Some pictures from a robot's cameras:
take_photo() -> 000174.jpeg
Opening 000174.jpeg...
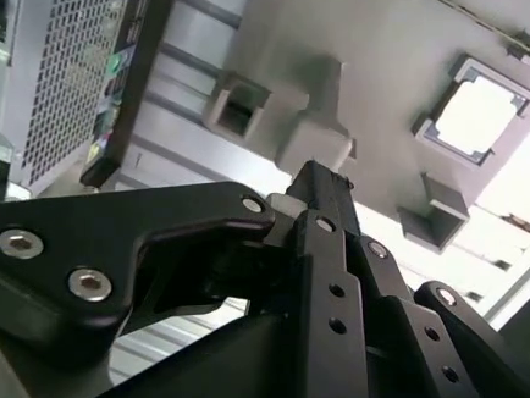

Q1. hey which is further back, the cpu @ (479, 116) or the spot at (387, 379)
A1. The cpu @ (479, 116)

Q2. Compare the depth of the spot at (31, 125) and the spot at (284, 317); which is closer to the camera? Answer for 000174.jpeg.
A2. The spot at (284, 317)

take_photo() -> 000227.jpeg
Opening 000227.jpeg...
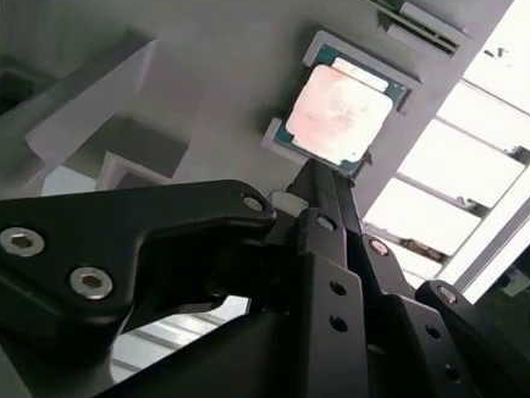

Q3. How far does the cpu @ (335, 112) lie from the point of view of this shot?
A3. 0.239 metres

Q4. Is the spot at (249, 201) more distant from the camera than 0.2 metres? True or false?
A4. False

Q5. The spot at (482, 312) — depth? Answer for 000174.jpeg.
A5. 0.428 metres

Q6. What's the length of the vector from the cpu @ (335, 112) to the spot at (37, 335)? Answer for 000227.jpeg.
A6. 0.193 metres

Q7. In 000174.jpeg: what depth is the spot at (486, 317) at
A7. 0.431 metres

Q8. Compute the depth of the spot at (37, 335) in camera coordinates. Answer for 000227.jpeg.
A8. 0.068 metres

